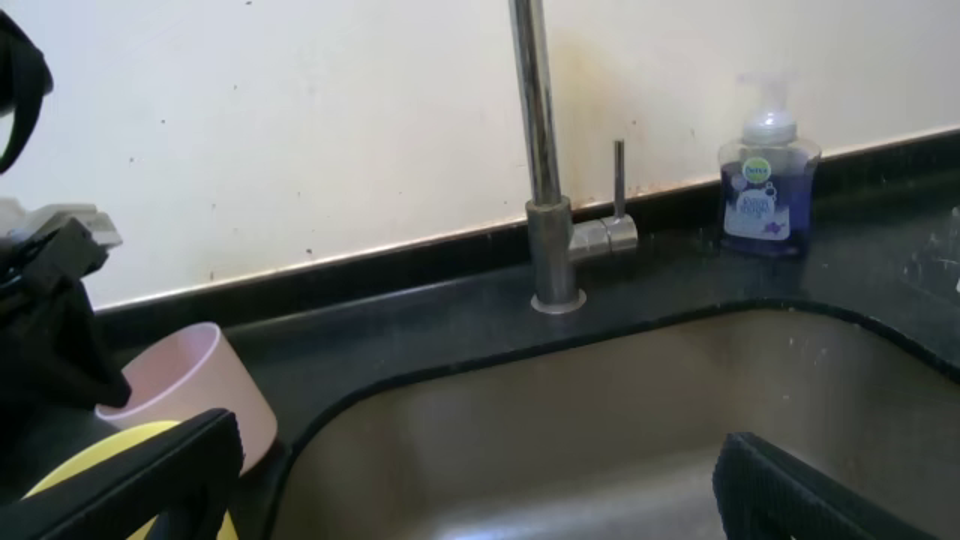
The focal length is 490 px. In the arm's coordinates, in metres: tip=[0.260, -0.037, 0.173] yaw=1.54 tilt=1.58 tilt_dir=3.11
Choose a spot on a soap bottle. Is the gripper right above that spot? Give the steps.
Soap bottle: pixel (768, 188)
Spot straight below the gripper: below the picture
Error right in the picture ≈ 0.234 m
Error up in the picture ≈ 0.352 m
Picture right, in the arm's axes = (cos(yaw), sin(yaw)) = (cos(1.54), sin(1.54)) = (0.031, 1.000)
Picture up, in the arm's axes = (-sin(yaw), cos(yaw)) = (-1.000, 0.031)
Move = error right × picture right + error up × picture up = 0.234 × (0.031, 1.000) + 0.352 × (-1.000, 0.031) = (-0.345, 0.245) m
Goal = tip + move = (0.260, -0.037) + (-0.345, 0.245) = (-0.085, 0.208) m
Length of the move = √((-0.345)² + 0.245²) = 0.423 m
Lined up (within 0.02 m)? 0.423 ≥ 0.02, so no
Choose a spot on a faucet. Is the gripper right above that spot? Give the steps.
Faucet: pixel (540, 150)
Spot straight below the gripper: below the picture
Error right in the picture ≈ 0.038 m
Error up in the picture ≈ 0.304 m
Picture right, in the arm's axes = (cos(yaw), sin(yaw)) = (cos(1.54), sin(1.54)) = (0.031, 1.000)
Picture up, in the arm's axes = (-sin(yaw), cos(yaw)) = (-1.000, 0.031)
Move = error right × picture right + error up × picture up = 0.038 × (0.031, 1.000) + 0.304 × (-1.000, 0.031) = (-0.303, 0.047) m
Goal = tip + move = (0.260, -0.037) + (-0.303, 0.047) = (-0.043, 0.010) m
Length of the move = √((-0.303)² + 0.047²) = 0.307 m
Lined up (within 0.02 m)? 0.307 ≥ 0.02, so no
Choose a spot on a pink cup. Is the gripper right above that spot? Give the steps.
Pink cup: pixel (188, 393)
Spot straight below the gripper: below the picture
Error right in the picture ≈ -0.187 m
Error up in the picture ≈ 0.135 m
Picture right, in the arm's axes = (cos(yaw), sin(yaw)) = (cos(1.54), sin(1.54)) = (0.031, 1.000)
Picture up, in the arm's axes = (-sin(yaw), cos(yaw)) = (-1.000, 0.031)
Move = error right × picture right + error up × picture up = -0.187 × (0.031, 1.000) + 0.135 × (-1.000, 0.031) = (-0.141, -0.183) m
Goal = tip + move = (0.260, -0.037) + (-0.141, -0.183) = (0.119, -0.220) m
Length of the move = √((-0.141)² + (-0.183)²) = 0.231 m
Lined up (within 0.02 m)? 0.231 ≥ 0.02, so no
